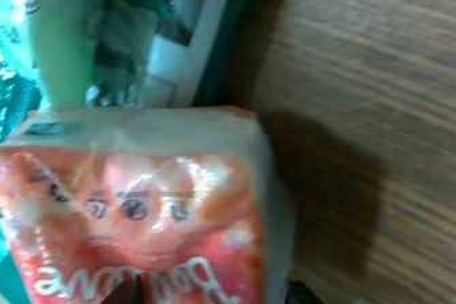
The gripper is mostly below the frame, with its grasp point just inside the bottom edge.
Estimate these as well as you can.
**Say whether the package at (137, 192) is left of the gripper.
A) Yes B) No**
A)

